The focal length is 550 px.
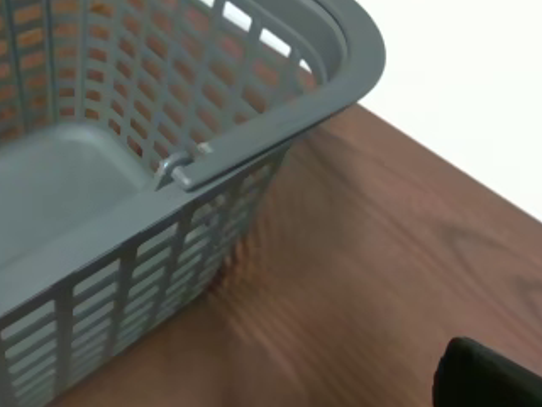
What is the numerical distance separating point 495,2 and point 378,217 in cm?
23.7

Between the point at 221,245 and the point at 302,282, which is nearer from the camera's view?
the point at 221,245

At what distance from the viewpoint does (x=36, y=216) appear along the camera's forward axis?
47.4cm

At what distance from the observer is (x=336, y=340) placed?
1.644 feet

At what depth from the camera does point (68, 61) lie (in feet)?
1.585

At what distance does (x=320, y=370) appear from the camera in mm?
480

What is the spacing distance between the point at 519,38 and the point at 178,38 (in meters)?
0.349

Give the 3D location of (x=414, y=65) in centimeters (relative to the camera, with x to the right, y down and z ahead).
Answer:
(15.7, -15.6, 64.7)

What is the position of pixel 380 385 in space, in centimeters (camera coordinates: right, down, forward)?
(8.7, 15.0, 48.7)

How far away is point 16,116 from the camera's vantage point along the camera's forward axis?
484mm

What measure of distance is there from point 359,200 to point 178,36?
28.6 centimetres

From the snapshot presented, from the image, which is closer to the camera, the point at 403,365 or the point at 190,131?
the point at 190,131

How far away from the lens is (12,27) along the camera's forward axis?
1.381 feet

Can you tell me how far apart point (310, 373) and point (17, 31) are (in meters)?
0.378

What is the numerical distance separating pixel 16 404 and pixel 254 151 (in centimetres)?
22.1

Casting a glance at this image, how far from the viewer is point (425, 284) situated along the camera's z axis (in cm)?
56.5

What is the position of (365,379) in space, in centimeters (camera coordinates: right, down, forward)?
(7.5, 14.6, 48.7)

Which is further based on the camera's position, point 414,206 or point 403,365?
point 414,206

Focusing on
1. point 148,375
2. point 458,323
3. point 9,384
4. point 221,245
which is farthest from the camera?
point 458,323

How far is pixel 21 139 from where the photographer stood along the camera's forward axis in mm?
504

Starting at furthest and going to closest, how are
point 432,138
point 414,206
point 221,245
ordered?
1. point 432,138
2. point 414,206
3. point 221,245

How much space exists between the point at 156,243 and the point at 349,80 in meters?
0.127

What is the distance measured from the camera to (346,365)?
1.606 feet
